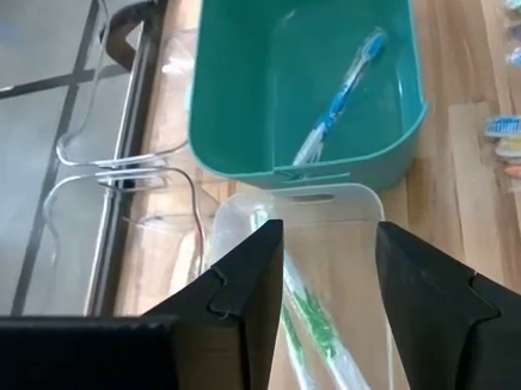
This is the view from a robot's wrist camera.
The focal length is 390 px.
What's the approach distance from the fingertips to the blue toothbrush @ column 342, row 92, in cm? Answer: 32.1 centimetres more.
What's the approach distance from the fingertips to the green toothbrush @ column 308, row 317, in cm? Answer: 18.7 centimetres more.
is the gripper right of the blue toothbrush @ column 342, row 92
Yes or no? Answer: no
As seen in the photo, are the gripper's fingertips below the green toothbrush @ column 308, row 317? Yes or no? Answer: No.
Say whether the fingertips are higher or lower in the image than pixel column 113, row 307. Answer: In the image, the fingertips appear higher than pixel column 113, row 307.
